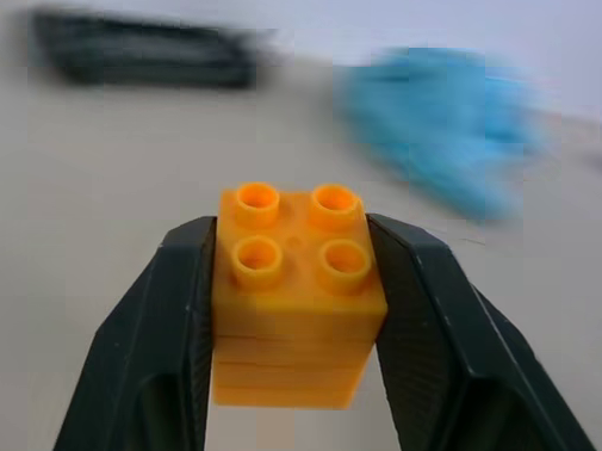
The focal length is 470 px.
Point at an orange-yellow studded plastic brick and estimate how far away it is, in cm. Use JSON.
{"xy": [293, 302], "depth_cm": 8.1}
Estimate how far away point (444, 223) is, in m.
0.305
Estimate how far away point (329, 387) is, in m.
0.099
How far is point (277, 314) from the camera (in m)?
0.081
